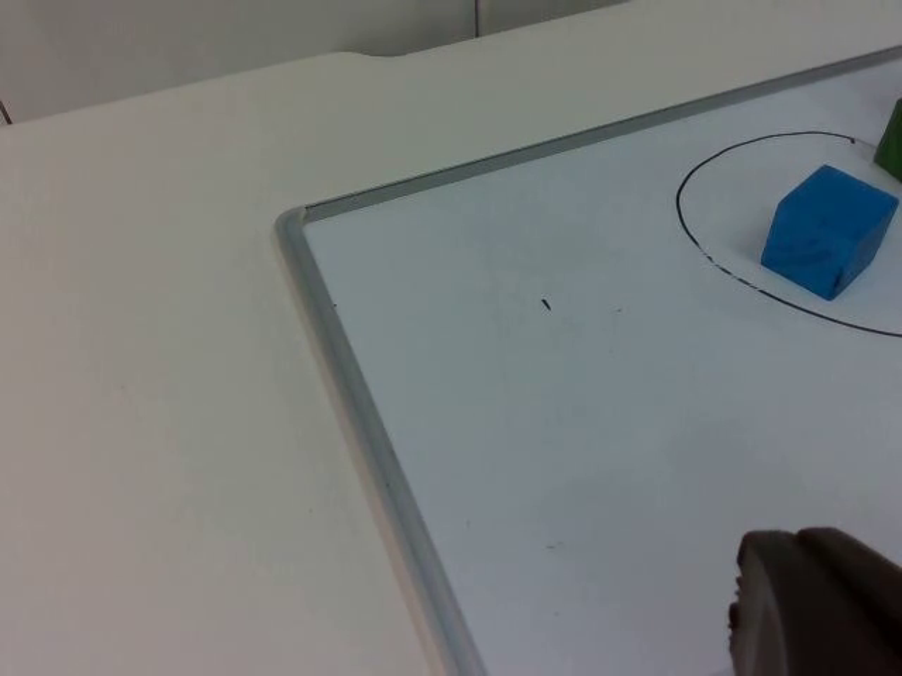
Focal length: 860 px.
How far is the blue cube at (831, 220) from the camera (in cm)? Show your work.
Physical span ≈ 6.7 cm
Edges: (800, 283), (853, 178)
Span in the image = sqrt((853 - 800)^2 + (283 - 178)^2) = 118 px
Distance = focal length * physical span / span in the image = 860 * 6.7 / 118 = 48.8 cm
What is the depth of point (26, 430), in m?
0.475
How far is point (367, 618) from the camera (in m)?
0.398
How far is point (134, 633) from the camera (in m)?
0.397
